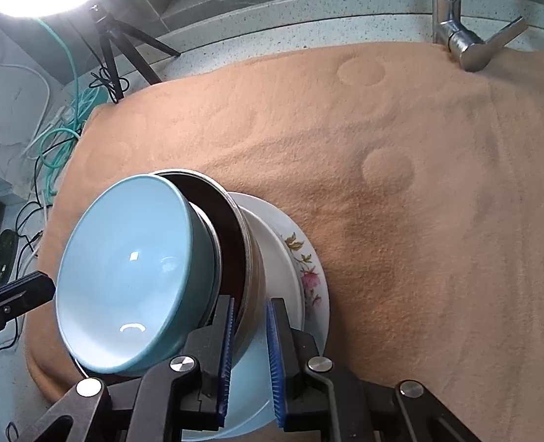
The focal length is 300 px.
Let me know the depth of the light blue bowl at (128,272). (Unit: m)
0.153 meters
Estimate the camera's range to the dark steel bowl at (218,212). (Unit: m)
0.158 meters
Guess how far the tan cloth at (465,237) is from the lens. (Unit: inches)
8.1 inches
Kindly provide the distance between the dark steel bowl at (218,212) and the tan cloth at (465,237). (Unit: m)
0.190 meters
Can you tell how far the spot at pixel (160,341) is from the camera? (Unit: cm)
11.4 centimeters
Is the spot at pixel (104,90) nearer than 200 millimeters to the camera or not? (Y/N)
N
